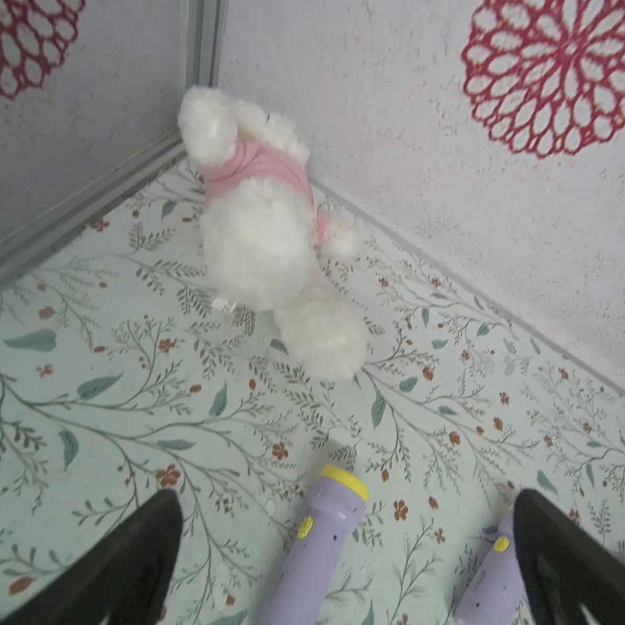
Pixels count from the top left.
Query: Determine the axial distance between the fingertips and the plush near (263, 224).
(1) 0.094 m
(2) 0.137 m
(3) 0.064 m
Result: 2
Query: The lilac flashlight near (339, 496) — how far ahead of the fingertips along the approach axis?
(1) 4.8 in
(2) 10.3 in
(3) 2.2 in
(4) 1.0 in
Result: 1
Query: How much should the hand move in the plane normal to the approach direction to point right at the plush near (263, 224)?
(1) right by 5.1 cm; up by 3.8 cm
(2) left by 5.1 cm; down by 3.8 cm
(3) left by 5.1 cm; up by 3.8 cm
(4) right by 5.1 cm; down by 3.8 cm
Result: 3
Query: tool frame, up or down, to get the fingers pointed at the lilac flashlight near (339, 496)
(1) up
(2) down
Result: 2
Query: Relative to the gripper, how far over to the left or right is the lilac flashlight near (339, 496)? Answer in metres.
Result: Left by 0.010 m.
